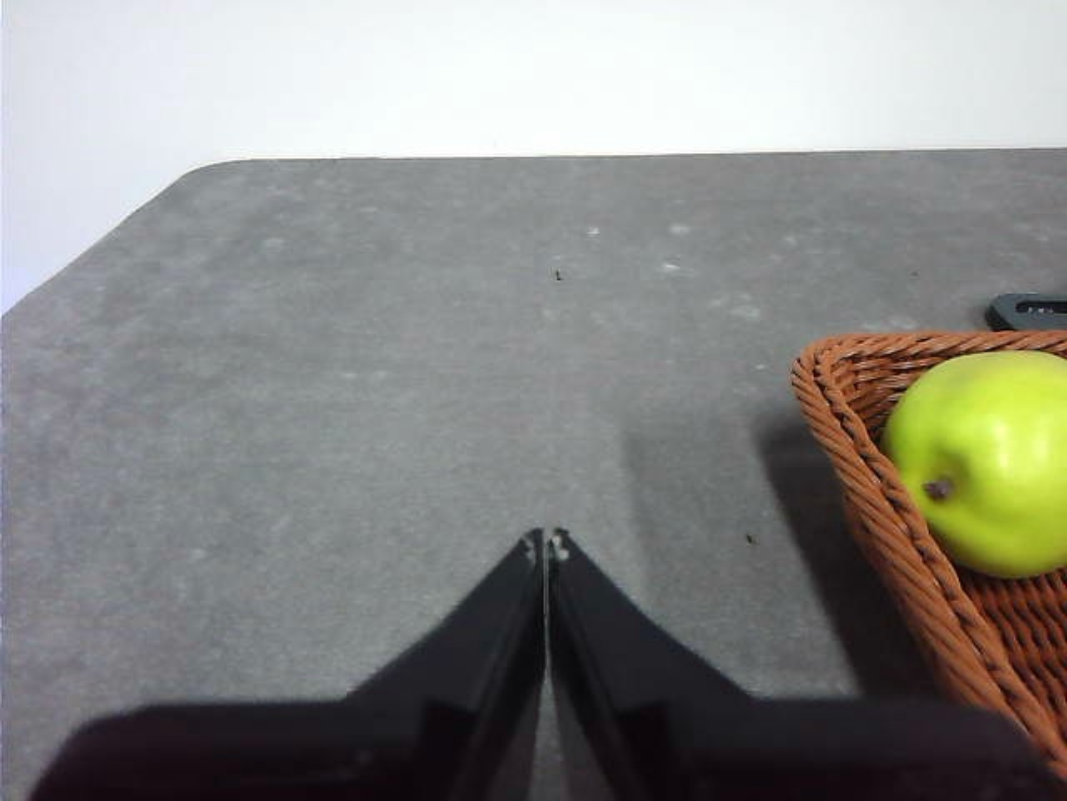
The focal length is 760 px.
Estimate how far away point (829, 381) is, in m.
0.276
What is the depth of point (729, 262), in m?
0.523
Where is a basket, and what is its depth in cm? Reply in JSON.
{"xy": [991, 634], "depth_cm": 18.1}
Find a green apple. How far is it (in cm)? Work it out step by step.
Position in the image: (976, 433)
Opposite edges: (974, 354), (974, 568)
Size in the image = 568 - 354 = 214 px
Actual size ≈ 7.1 cm
Distance from the camera = focal length * actual size / size in the image = 760 * 7.1 / 214 = 25.2 cm
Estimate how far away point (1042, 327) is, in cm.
43.3
